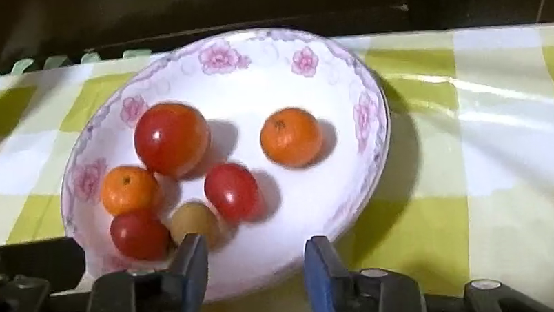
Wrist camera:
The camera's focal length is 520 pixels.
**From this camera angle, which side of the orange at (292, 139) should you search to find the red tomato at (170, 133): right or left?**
left

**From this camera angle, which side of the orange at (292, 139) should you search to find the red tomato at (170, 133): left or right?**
left

